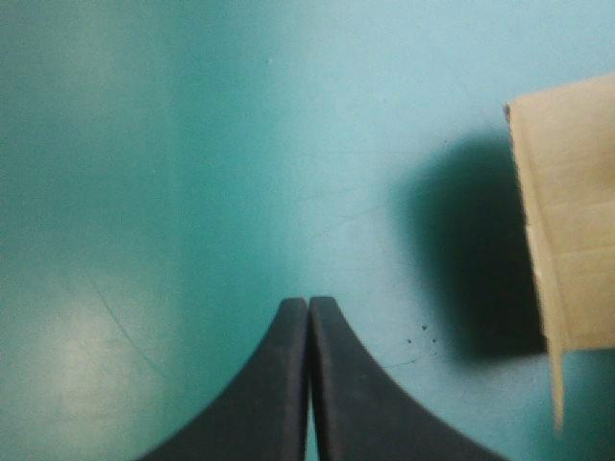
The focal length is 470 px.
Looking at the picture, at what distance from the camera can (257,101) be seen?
339mm

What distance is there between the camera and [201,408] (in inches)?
11.90

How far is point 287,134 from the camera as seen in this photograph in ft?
1.101

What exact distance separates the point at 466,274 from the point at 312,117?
152 mm

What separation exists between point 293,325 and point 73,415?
0.265 m

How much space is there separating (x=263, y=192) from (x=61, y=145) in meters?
0.142

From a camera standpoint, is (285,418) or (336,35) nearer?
(285,418)

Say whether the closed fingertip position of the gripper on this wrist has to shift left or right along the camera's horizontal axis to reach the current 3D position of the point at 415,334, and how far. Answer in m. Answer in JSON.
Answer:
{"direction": "right", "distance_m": 0.072}

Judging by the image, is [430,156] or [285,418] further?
[430,156]

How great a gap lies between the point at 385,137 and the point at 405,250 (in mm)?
81

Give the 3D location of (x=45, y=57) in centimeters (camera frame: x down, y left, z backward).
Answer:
(-10.6, 18.1, -33.8)

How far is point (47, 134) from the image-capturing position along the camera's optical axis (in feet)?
1.076

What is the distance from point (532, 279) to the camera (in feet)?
1.069

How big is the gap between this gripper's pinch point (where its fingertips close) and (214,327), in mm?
205

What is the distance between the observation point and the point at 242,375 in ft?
0.271

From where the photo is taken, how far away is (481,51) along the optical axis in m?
0.353

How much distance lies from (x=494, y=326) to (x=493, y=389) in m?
0.040

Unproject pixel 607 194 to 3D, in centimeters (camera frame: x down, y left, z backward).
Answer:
(-0.7, -15.9, -25.1)

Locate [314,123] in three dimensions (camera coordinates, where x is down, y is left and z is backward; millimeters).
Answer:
(-60, -8, -338)

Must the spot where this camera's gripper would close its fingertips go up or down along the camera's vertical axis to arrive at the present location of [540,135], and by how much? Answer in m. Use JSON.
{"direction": "up", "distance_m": 0.070}

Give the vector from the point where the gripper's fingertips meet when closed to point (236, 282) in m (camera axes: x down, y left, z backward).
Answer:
(0.019, 0.046, -0.196)

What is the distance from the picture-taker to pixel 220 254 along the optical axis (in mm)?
319

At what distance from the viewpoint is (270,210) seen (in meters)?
0.326

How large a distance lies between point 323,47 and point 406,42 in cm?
6.2
